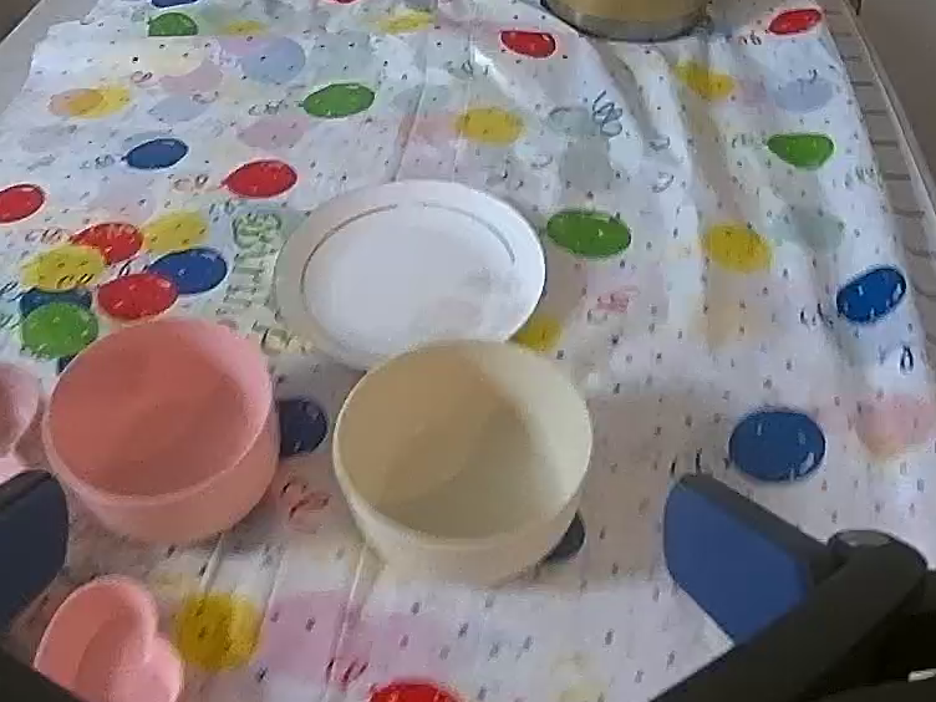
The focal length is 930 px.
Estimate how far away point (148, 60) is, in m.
0.76
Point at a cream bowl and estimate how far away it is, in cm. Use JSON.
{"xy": [461, 458], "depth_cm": 45.6}
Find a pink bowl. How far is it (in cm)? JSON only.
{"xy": [162, 423], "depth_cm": 48.2}
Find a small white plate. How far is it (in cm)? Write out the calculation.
Location: (408, 271)
Opposite edges: (274, 296), (542, 242)
Span in the image = √((542 - 274)² + (296 - 242)²) = 273 px
Real span ≈ 16.3 cm
Depth = focal length · real span / span in the image = 930 · 16.3 / 273 = 55.5 cm
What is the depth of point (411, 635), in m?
0.39
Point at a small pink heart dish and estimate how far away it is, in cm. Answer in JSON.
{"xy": [112, 647], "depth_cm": 39.4}
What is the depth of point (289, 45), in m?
0.75
